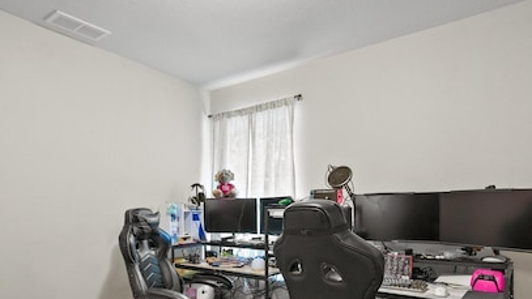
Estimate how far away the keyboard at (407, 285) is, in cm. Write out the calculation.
Edge pixels: (381, 284), (428, 285)
True span ≈ 27.9 cm
Apparent span = sqrt((428 - 381)^2 + (285 - 284)^2) = 47 px
Focal length ≈ 360 px
Depth = focal length * true span / apparent span = 360 * 27.9 / 47 = 213.7 cm
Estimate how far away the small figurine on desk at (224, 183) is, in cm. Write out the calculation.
Edge pixels: (224, 168), (224, 198)
True span ≈ 28.7 cm
Apparent span = 198 - 168 = 30 px
Depth = focal length * true span / apparent span = 360 * 28.7 / 30 = 344.4 cm
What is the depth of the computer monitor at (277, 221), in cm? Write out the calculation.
Edge pixels: (276, 196), (276, 235)
True span ≈ 33.6 cm
Apparent span = 235 - 196 = 39 px
Depth = focal length * true span / apparent span = 360 * 33.6 / 39 = 310.2 cm
